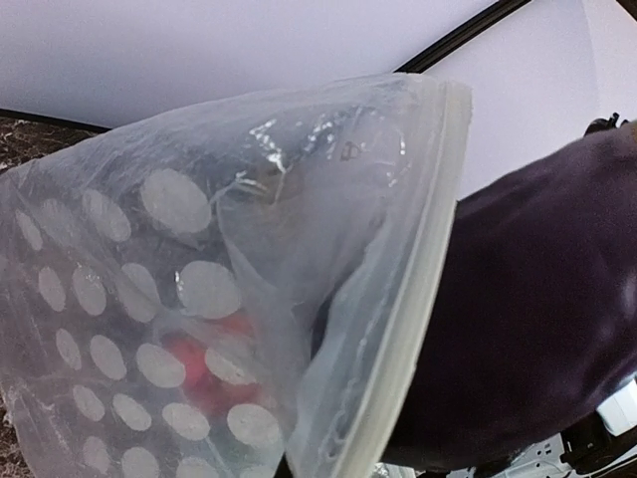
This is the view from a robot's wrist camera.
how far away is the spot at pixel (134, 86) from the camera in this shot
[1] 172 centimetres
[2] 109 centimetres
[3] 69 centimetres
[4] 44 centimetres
[4]
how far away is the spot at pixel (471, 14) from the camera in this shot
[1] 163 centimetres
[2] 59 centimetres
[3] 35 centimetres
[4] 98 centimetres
[2]
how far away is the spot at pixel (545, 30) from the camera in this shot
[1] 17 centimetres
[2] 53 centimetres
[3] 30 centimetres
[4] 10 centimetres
[2]
